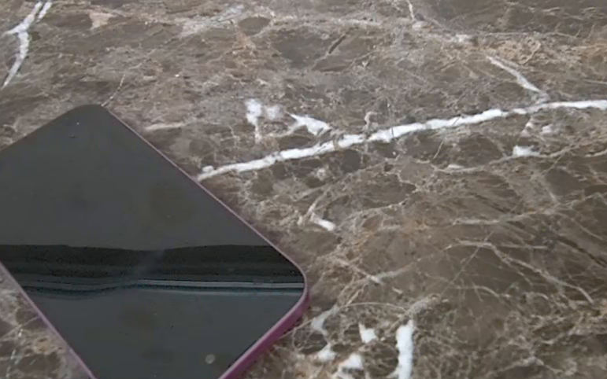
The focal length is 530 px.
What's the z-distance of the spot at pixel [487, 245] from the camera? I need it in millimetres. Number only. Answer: 197
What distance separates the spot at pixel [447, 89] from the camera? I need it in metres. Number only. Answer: 0.257
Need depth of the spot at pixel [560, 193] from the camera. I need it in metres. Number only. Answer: 0.211
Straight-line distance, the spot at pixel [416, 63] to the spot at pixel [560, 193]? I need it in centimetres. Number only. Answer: 9.9
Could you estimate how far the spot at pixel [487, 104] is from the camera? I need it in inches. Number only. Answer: 9.8
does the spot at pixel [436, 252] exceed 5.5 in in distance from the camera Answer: yes
